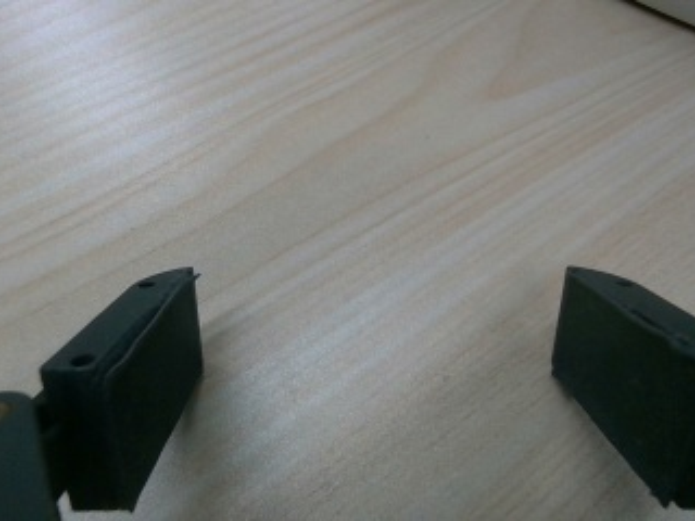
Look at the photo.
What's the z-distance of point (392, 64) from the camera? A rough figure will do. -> 15 cm
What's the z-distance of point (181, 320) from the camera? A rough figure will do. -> 8 cm
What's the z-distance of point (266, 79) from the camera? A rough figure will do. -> 15 cm
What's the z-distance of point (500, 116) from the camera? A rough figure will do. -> 14 cm
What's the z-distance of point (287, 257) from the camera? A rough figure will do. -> 12 cm
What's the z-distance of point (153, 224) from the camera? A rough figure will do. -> 12 cm
